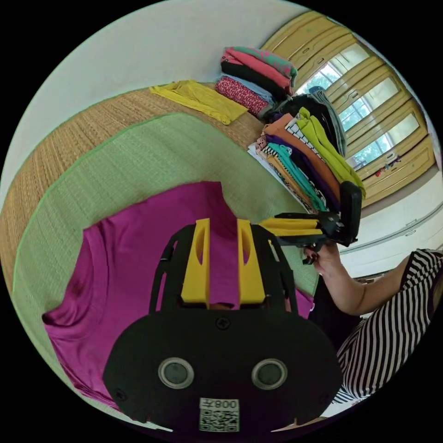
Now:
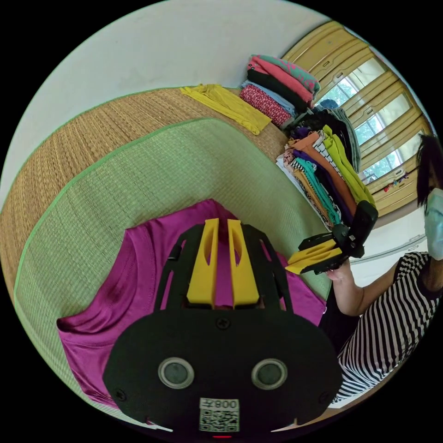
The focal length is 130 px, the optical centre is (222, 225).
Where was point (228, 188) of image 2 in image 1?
[185, 180]
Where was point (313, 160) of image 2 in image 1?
[287, 144]
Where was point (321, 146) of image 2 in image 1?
[294, 127]
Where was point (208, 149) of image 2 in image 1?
[167, 143]
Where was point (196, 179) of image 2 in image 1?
[150, 175]
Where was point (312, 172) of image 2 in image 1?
[287, 156]
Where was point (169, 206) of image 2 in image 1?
[122, 205]
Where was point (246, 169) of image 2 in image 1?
[209, 159]
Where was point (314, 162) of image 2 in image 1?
[289, 145]
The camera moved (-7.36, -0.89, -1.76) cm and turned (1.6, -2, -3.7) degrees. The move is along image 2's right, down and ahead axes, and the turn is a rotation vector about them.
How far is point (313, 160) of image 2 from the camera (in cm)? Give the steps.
Same point in image 1: (287, 144)
Lens distortion: too large to triangulate
Depth by eye ~ 32.2 cm
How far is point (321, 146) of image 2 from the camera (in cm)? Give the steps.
Same point in image 1: (294, 127)
Lens distortion: too large to triangulate
Depth by eye ~ 27.5 cm
